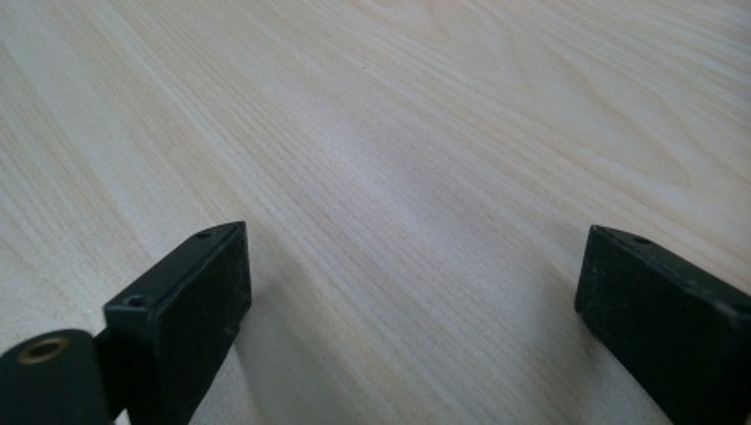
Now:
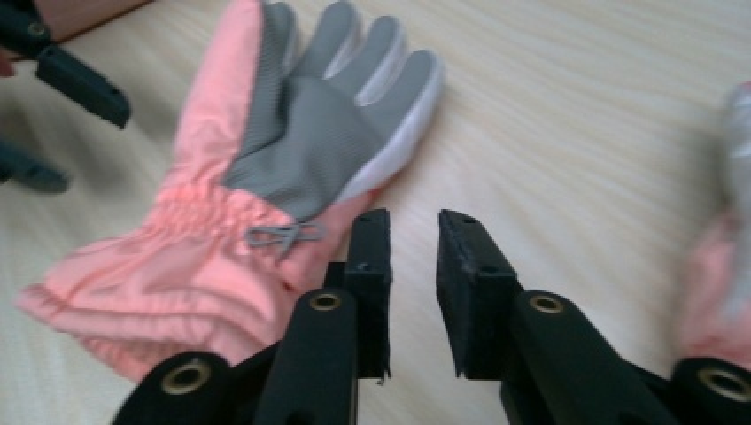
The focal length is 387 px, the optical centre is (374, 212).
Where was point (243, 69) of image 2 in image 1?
out of view
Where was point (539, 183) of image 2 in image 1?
[602, 49]
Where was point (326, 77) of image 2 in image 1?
out of view
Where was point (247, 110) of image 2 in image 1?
out of view
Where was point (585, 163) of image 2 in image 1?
[657, 31]
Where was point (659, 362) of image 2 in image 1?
out of view
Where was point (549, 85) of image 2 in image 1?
out of view
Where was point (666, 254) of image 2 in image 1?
out of view
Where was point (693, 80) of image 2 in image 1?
out of view
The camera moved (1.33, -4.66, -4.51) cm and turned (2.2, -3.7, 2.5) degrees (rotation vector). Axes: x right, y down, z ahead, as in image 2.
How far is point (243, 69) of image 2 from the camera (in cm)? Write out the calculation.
Same point in image 1: out of view, so can't triangulate
Depth by eye ≈ 16.8 cm
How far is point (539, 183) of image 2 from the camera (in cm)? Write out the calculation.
Same point in image 1: (602, 49)
Lens distortion: small
Corrected for the turn = (602, 49) rotated by (-2.2, 3.7, -2.5) degrees = (626, 50)
Disparity in y = 50 − 183 = -133 px
Pixels from centre = 50 − 212 = -162 px
Depth = (focal length × move down − pixels from centre × move ahead) ÷ disparity = (387 × (-4.66) − (-162) × (-4.51)) ÷ (-133) = (-1803.42 − 730.62) ÷ (-133) = -2534.04 ÷ (-133) = 19.1 cm
